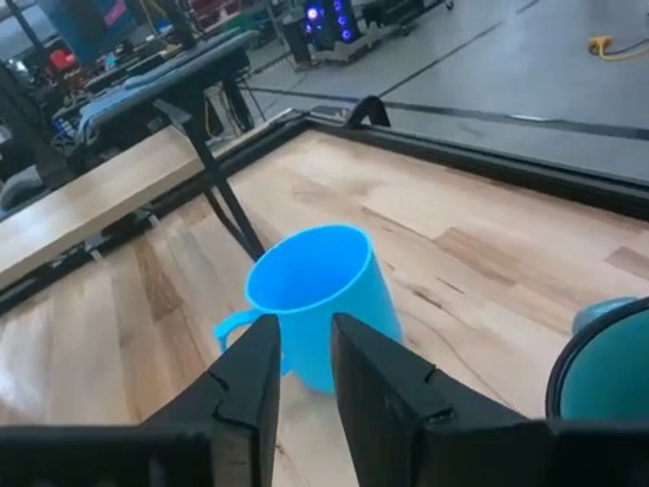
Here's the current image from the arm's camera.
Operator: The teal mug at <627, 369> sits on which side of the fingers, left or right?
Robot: Right.
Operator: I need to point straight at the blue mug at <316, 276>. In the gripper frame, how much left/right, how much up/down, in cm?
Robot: Right: 3.0 centimeters and down: 7.6 centimeters.
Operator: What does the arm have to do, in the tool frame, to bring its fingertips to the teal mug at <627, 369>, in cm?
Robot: Right: 12.5 centimeters, down: 4.3 centimeters and forward: 4.3 centimeters.
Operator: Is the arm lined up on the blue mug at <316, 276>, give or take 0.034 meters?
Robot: No.
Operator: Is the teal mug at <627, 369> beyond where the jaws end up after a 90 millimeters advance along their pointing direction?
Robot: No.
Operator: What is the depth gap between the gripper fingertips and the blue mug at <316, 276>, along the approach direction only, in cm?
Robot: About 20.4 centimeters.
